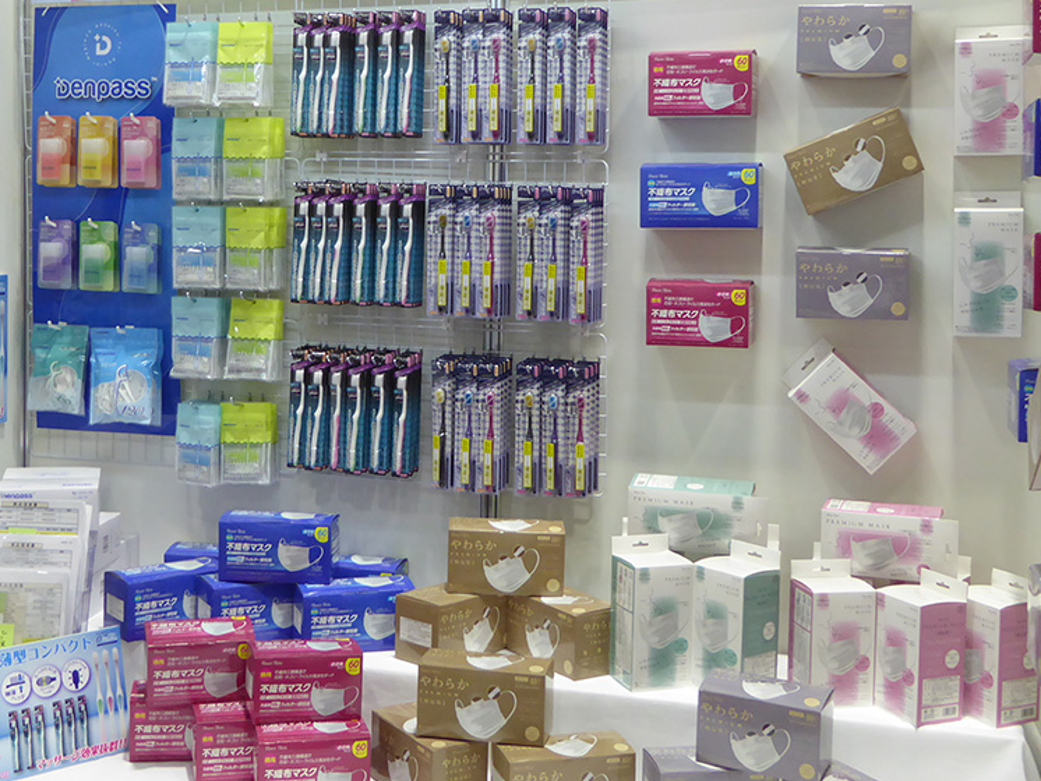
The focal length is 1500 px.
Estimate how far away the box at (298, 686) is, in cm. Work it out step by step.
Opposite edges: (248, 681), (362, 681)
Actual size ≈ 18.4 cm
Apparent size = 362 - 248 = 114 px
Depth = focal length · actual size / apparent size = 1500 · 18.4 / 114 = 242.1 cm
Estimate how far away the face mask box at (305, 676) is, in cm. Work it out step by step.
Opposite edges: (248, 681), (362, 681)
Actual size ≈ 18.4 cm
Apparent size = 362 - 248 = 114 px
Depth = focal length · actual size / apparent size = 1500 · 18.4 / 114 = 242.1 cm
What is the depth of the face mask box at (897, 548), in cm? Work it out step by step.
Opposite edges: (820, 540), (958, 549)
Actual size ≈ 23.3 cm
Apparent size = √((958 - 820)² + (549 - 540)²) = 138 px
Depth = focal length · actual size / apparent size = 1500 · 23.3 / 138 = 253.3 cm
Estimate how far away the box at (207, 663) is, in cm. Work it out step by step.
Opposite edges: (146, 645), (254, 645)
Actual size ≈ 18.0 cm
Apparent size = 254 - 146 = 108 px
Depth = focal length · actual size / apparent size = 1500 · 18.0 / 108 = 250.0 cm
